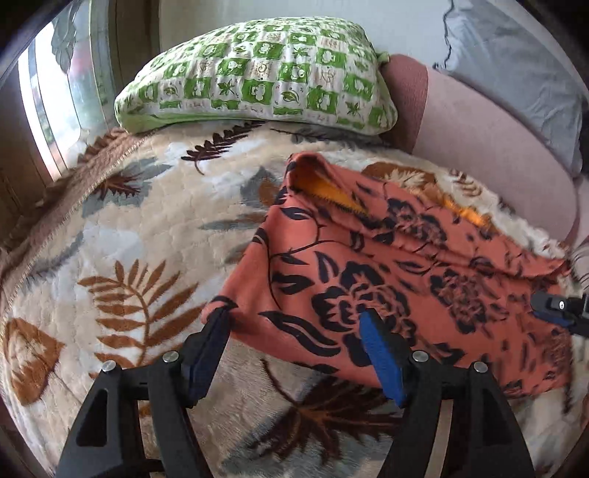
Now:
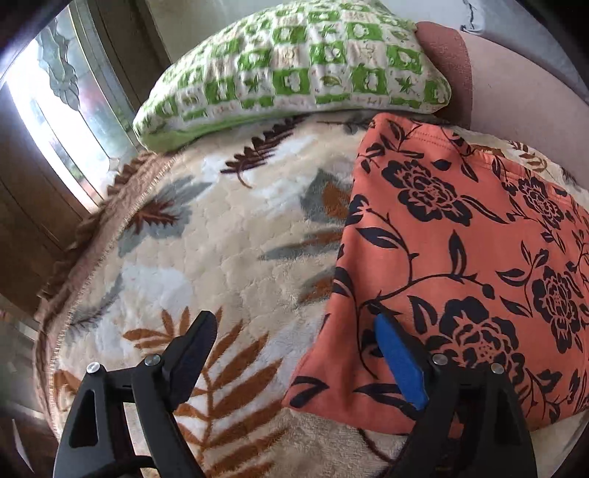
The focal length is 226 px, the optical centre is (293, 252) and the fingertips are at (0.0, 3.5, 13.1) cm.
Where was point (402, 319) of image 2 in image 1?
[308, 268]
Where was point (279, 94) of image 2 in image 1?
[244, 100]
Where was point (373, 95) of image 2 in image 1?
[322, 113]
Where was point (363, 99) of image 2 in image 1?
[313, 116]
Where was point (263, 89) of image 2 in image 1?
[232, 93]
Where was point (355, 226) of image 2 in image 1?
[279, 206]
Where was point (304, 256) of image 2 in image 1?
[235, 230]
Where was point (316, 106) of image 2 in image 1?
[273, 115]
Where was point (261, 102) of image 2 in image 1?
[228, 104]
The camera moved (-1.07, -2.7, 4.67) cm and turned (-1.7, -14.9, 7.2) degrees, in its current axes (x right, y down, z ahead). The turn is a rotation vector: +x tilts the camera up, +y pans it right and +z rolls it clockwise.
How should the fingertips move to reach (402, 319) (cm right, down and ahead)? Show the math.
Match in image 1: (308, 268)
Lens distortion: too large to triangulate
Depth ≈ 10.9 cm
Right of the camera ≈ 5.9 cm
Down from the camera ≈ 3.6 cm
Offset = (right, down, depth) - fingertips = (5.9, 3.6, 10.9) - (0.0, 3.5, 13.1) = (5.9, 0.1, -2.2) cm
Would closing now pinch that exact spot? no
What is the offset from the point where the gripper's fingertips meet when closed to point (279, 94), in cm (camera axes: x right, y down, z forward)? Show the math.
Match in image 1: (244, 100)
Lens distortion: too large to triangulate
Depth ≈ 23.7 cm
Right of the camera ≈ -1.8 cm
Down from the camera ≈ -20.2 cm
Offset = (right, down, depth) - fingertips = (-1.8, -20.2, 23.7) - (0.0, 3.5, 13.1) = (-1.8, -23.7, 10.6) cm
Would closing now pinch that exact spot? no
